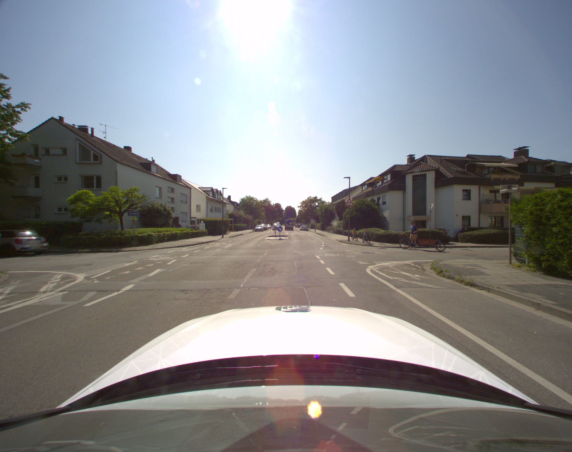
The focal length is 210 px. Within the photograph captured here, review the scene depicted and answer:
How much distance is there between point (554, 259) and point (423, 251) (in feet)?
20.9

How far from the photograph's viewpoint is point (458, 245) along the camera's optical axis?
1530cm

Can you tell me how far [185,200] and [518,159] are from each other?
44.9 metres

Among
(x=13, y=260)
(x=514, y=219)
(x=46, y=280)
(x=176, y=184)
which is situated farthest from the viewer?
(x=176, y=184)

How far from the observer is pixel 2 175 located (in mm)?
18852

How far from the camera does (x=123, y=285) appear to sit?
5.57 m

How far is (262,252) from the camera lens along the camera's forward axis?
11568 millimetres

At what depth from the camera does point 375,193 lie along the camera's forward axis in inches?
1193

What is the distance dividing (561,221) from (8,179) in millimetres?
35352

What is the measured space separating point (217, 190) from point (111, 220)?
29753mm

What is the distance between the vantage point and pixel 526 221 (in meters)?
6.64

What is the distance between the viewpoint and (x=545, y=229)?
6159 mm

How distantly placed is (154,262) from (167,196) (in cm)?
2372

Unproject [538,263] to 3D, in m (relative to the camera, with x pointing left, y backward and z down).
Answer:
(-7.43, -6.40, 1.15)

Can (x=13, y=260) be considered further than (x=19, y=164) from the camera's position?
No

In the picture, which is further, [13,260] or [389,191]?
[389,191]

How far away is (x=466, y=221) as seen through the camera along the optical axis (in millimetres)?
23086

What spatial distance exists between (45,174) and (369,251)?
97.3ft

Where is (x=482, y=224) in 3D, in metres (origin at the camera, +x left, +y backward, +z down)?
(-20.81, -23.14, -0.06)

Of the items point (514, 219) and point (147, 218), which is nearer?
point (514, 219)

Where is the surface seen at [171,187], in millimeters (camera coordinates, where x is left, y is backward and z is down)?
(16777, -30191, -5242)

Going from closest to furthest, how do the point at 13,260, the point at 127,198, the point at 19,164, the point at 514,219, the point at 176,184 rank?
the point at 514,219, the point at 13,260, the point at 127,198, the point at 19,164, the point at 176,184

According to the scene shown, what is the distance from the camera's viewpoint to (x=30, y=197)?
19.6 m
